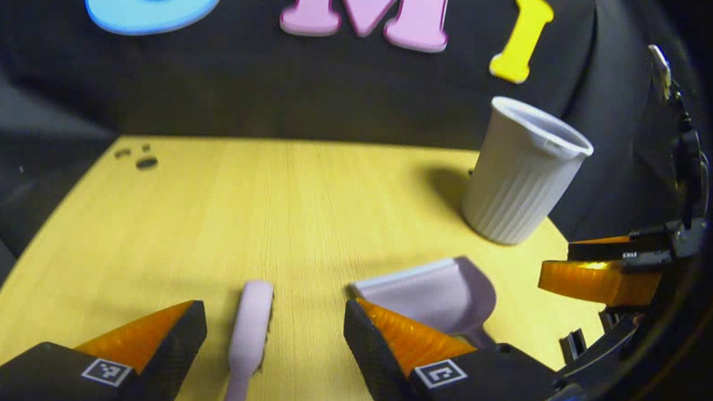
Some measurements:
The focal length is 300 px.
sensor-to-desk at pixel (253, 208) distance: 527 mm
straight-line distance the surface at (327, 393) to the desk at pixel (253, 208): 393 mm
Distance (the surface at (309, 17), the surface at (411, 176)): 474 mm
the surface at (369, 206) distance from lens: 597 mm
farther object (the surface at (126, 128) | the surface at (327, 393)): the surface at (126, 128)
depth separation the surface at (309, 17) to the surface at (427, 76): 167 mm
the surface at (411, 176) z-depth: 720 mm
